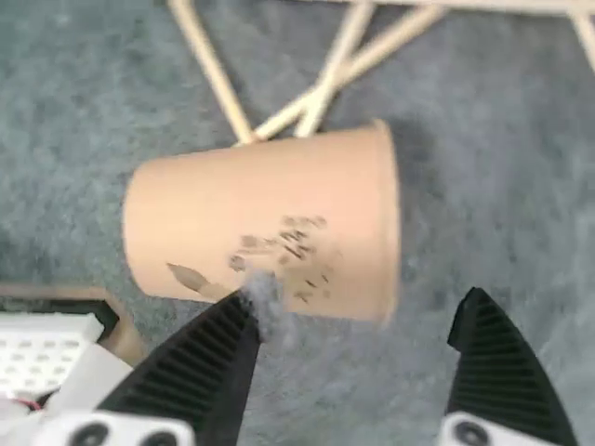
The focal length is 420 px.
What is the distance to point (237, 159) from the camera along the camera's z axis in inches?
5.82

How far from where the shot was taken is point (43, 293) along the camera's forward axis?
197 mm

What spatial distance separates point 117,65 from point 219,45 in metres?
0.040

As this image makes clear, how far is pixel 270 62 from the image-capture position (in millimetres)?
165

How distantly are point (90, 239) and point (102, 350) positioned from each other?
0.049 m

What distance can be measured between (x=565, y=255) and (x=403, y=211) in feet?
0.283

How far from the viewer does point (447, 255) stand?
20.4 centimetres

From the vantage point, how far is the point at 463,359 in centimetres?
9.5

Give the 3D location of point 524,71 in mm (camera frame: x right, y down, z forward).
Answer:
(89, -63, 173)

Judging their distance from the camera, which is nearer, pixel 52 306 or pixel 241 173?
pixel 241 173

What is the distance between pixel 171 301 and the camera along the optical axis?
203 mm

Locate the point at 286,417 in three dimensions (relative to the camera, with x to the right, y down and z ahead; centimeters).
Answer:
(-1.1, 10.8, 23.5)

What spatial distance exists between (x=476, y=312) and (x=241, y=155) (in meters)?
0.092

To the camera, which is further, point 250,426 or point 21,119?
point 250,426

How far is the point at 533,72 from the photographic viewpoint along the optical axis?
0.568 ft

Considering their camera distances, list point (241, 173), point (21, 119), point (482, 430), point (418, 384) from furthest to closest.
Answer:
1. point (418, 384)
2. point (21, 119)
3. point (241, 173)
4. point (482, 430)

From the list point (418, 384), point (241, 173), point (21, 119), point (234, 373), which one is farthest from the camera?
point (418, 384)

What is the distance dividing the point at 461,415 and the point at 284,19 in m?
0.145

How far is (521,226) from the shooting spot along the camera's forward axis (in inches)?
7.87

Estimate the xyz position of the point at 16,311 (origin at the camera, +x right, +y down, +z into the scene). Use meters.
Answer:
(-0.137, 0.042, 0.197)

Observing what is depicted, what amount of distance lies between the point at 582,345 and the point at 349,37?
201 mm

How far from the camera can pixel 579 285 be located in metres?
0.212

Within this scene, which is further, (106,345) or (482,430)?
(106,345)
